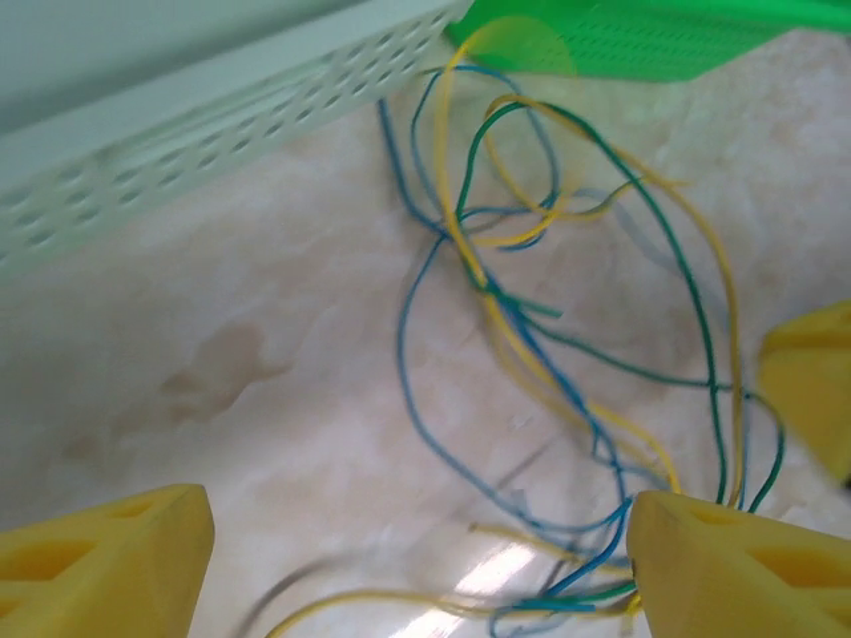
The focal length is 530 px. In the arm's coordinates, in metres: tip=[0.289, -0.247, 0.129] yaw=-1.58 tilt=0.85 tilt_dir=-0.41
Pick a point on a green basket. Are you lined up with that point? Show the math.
Green basket: at (657, 40)
Going straight down, the gripper lands at: (295, 500)
Offset right in the image: about 0.153 m
Offset up in the image: about 0.221 m
Image right, in the arm's axes = (cos(yaw), sin(yaw)) = (cos(-1.58), sin(-1.58)) = (-0.009, -1.000)
Image up, in the arm's axes = (-sin(yaw), cos(yaw)) = (1.000, -0.009)
Move = offset right * image right + offset up * image up = 0.153 * (-0.009, -1.000) + 0.221 * (1.000, -0.009) = (0.220, -0.155) m
Target = tip + move = (0.289, -0.247) + (0.220, -0.155) = (0.509, -0.402) m
Distance to move = sqrt(0.220^2 + (-0.155)^2) = 0.269 m
Lined up (within 0.02 m)? 0.269 >= 0.02, so no
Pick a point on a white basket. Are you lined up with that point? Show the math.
White basket: at (60, 152)
Going straight down, the gripper lands at: (295, 500)
Offset right in the image: about -0.075 m
Offset up in the image: about 0.075 m
Image right, in the arm's axes = (cos(yaw), sin(yaw)) = (cos(-1.58), sin(-1.58)) = (-0.009, -1.000)
Image up, in the arm's axes = (-sin(yaw), cos(yaw)) = (1.000, -0.009)
Move = offset right * image right + offset up * image up = -0.075 * (-0.009, -1.000) + 0.075 * (1.000, -0.009) = (0.076, 0.074) m
Target = tip + move = (0.289, -0.247) + (0.076, 0.074) = (0.365, -0.173) m
Distance to move = sqrt(0.076^2 + 0.074^2) = 0.106 m
Lined up (within 0.02 m)? 0.106 >= 0.02, so no
